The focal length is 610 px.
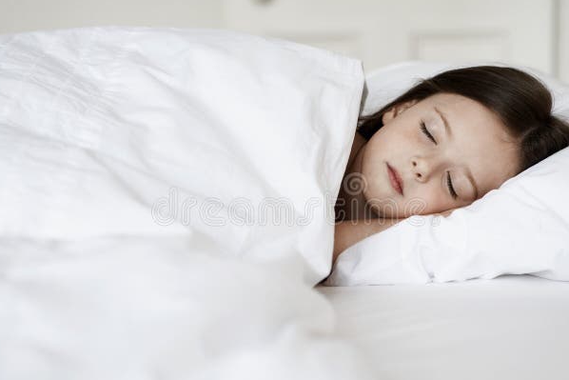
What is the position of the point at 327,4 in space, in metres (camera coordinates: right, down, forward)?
(0.11, -0.48, 1.57)

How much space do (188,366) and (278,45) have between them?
0.52m

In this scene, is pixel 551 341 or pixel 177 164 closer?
pixel 551 341

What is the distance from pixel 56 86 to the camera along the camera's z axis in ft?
2.16

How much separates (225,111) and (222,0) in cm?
107

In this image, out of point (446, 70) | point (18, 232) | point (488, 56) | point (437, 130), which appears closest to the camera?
point (18, 232)

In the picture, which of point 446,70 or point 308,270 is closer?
point 308,270

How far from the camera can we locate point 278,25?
62.5 inches

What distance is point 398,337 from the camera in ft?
1.72

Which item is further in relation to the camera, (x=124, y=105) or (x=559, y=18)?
(x=559, y=18)

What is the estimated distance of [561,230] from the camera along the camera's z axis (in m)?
0.69

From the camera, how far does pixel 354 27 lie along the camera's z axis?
158 centimetres

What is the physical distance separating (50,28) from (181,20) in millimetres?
363

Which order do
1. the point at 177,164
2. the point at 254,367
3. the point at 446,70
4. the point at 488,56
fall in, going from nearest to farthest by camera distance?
the point at 254,367
the point at 177,164
the point at 446,70
the point at 488,56

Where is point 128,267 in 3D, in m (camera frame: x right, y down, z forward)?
(-0.11, 0.05, 0.43)

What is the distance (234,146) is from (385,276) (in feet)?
0.76

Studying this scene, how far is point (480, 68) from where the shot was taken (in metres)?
0.96

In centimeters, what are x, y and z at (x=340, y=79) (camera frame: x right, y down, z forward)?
(7, -14, 78)

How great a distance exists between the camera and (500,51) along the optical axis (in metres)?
1.58

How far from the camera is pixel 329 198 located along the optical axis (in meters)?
0.69

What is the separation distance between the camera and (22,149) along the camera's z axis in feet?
1.84

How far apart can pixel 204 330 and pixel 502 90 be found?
67 cm

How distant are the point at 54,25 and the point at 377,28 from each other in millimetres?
904
